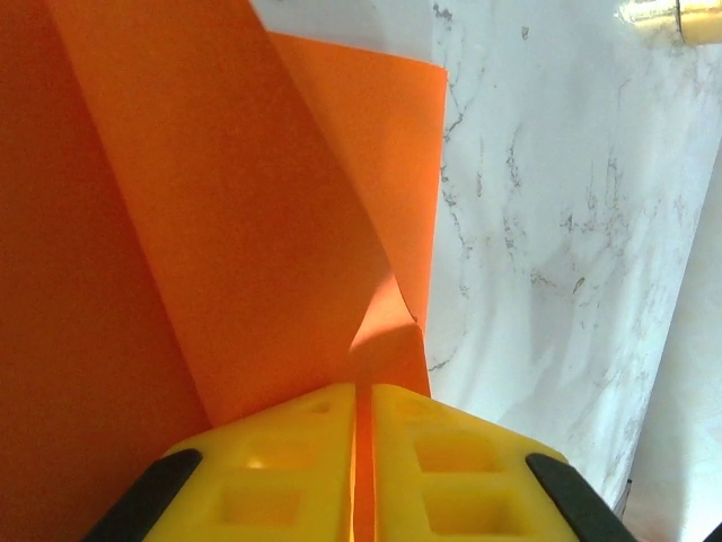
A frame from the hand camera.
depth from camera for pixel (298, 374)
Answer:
roughly 83 millimeters
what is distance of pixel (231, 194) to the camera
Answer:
roughly 66 millimeters
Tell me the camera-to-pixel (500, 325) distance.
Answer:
roughly 150 millimeters
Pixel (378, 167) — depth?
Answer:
roughly 86 millimeters
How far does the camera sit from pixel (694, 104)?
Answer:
roughly 321 millimeters
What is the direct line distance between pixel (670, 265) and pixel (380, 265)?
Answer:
roughly 439 millimeters
